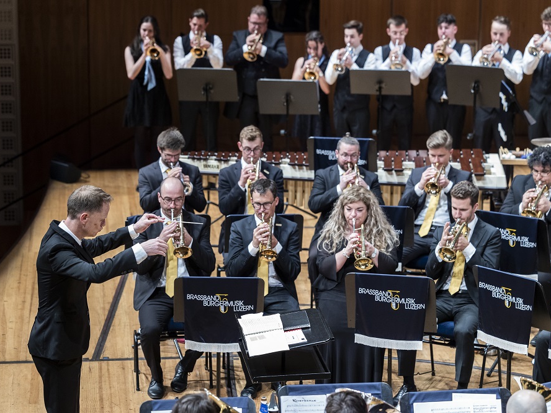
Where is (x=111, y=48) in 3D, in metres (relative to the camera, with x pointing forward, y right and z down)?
(23.70, -2.41, -2.33)

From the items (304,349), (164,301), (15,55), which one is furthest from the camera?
(15,55)

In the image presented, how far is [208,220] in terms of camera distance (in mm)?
11947

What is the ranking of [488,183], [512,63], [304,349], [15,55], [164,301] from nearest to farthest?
[304,349] → [164,301] → [488,183] → [512,63] → [15,55]

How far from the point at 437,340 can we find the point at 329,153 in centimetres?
399

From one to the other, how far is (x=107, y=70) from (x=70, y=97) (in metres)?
0.68

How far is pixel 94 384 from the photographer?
11466mm

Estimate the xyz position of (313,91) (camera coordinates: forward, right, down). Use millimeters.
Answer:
(16858, 394, -1207)

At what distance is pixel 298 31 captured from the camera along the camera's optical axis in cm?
2408

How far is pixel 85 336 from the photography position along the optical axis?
911 cm

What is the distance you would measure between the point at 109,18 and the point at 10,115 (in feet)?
6.68

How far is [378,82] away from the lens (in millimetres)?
17465

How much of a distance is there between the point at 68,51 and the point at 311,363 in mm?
15089

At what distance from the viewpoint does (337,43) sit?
2414 cm

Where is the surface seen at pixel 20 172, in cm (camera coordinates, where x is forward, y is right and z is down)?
(2420, -384, -52)

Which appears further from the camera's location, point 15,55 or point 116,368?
point 15,55

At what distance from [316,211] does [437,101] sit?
20.8ft

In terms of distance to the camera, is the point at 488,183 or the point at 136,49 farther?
the point at 136,49

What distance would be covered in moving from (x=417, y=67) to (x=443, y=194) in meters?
5.52

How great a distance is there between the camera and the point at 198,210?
13667mm

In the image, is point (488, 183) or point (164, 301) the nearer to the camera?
point (164, 301)

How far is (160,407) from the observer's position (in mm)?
7705

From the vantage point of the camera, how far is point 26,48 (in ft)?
77.5
